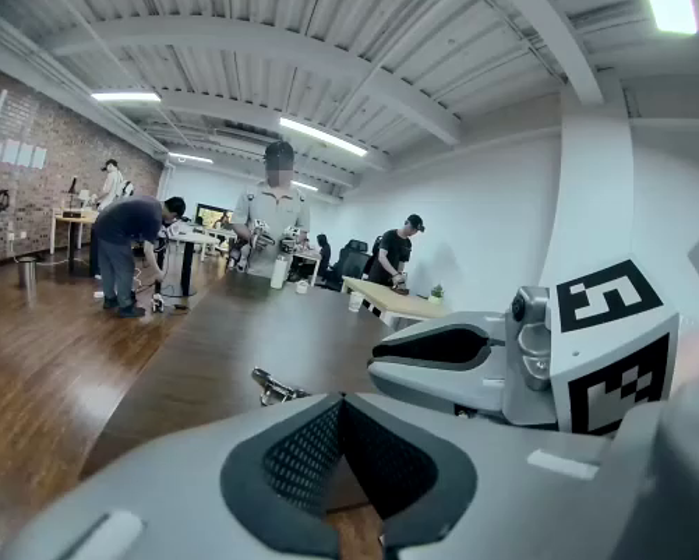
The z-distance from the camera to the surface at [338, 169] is 5061 millimeters.
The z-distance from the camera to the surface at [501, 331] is 133 millimeters.
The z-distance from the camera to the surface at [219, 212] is 5074 millimeters.
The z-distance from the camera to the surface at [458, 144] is 2203 millimeters.
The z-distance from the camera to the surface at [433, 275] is 2410 millimeters.
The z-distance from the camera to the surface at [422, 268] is 2609 millimeters.
